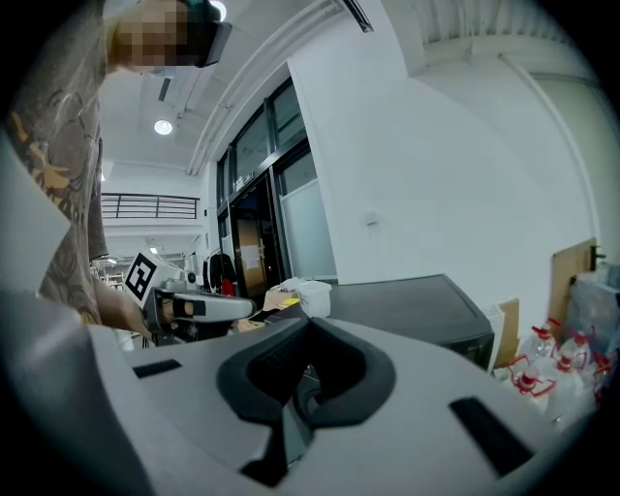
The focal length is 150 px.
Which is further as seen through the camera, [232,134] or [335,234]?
[232,134]

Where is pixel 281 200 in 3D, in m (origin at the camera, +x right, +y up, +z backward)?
(-0.425, 0.687, -2.134)

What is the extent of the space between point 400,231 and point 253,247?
3101 mm

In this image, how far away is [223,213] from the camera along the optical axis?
11.510ft

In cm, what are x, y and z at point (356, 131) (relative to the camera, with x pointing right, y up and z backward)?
(40.2, 96.9, -102.3)

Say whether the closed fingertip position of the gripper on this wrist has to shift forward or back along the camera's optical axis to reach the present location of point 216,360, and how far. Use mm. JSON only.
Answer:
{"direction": "back", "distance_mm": 62}

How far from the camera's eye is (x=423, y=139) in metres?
0.727

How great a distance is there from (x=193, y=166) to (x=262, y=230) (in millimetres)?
3641

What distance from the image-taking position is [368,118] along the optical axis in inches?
37.19

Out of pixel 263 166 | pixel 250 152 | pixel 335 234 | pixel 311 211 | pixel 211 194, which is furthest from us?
pixel 211 194

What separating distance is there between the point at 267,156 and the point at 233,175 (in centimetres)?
151.2

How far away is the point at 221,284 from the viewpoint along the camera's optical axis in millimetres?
2735

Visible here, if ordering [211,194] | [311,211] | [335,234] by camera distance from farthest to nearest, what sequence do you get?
[211,194], [311,211], [335,234]

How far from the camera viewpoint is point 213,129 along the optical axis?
9.165 feet

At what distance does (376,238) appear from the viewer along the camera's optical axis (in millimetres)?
1028

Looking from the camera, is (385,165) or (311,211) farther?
(311,211)

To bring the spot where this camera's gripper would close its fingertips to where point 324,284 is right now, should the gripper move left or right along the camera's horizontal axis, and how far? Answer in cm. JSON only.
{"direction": "right", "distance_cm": 5.1}

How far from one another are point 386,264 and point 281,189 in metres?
1.858

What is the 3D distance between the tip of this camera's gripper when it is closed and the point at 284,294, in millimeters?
1503

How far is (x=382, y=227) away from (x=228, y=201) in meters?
3.361

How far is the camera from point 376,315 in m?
0.346

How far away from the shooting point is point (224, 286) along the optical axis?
2691 mm

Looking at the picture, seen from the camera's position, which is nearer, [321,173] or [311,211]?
[321,173]

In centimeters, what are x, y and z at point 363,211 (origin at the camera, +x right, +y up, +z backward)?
(41.7, 26.0, -107.2)

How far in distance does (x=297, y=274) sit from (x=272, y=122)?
290.1cm

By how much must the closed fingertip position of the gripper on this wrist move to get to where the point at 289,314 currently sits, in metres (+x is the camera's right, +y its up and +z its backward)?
(-0.063, -0.183, -0.362)

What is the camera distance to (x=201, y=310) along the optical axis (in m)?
0.131
